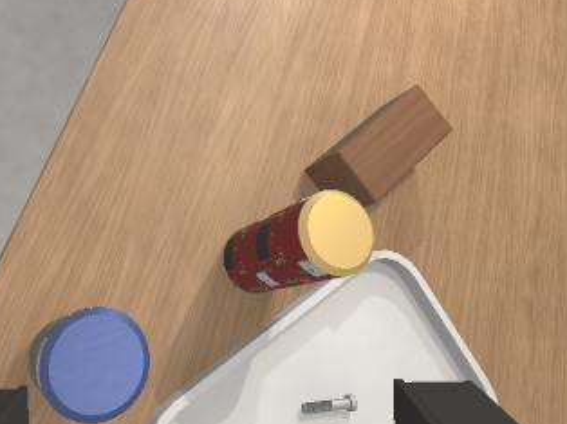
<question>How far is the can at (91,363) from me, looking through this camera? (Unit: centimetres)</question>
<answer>approx. 26.4 cm</answer>
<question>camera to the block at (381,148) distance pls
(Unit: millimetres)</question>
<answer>approx. 474 mm</answer>
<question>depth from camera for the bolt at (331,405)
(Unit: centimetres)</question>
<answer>approx. 45.2 cm</answer>
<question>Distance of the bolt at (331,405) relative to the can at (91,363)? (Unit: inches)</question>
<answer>approx. 9.4 in</answer>
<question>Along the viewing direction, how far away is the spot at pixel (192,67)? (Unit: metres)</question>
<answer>approx. 0.472 m</answer>
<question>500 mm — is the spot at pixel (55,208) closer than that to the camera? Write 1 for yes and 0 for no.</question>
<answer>1</answer>
